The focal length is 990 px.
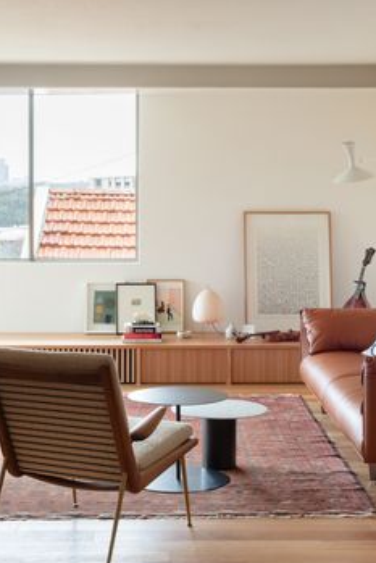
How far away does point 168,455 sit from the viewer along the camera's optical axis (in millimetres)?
4370

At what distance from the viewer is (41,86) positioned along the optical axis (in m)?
7.42

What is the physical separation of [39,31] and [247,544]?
3.35m

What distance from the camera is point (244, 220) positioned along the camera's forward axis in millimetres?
8347

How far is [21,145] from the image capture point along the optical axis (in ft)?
27.3

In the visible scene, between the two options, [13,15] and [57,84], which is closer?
[13,15]

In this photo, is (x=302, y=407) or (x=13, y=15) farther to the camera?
(x=302, y=407)

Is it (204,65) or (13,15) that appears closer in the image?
(13,15)

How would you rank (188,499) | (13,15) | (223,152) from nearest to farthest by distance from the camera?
(188,499) < (13,15) < (223,152)

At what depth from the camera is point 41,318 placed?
8.41 meters

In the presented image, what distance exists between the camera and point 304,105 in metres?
8.29

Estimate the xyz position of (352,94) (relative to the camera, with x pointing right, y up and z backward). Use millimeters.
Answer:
(1372, 1559, -8213)

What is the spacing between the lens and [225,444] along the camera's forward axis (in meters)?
5.47

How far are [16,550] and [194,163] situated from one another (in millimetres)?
4666

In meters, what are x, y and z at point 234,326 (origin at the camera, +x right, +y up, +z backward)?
(0.39, -0.37, -8.40)

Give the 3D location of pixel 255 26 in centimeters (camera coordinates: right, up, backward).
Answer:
(41, 152, -584)

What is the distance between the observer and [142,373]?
7858mm

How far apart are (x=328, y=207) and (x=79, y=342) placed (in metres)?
2.38

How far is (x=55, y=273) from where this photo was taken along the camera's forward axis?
27.5 ft

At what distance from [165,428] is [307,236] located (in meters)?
4.04

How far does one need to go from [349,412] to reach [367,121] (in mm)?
3727

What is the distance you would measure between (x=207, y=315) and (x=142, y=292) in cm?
73

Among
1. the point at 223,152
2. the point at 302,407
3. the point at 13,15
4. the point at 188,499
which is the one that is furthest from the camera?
the point at 223,152
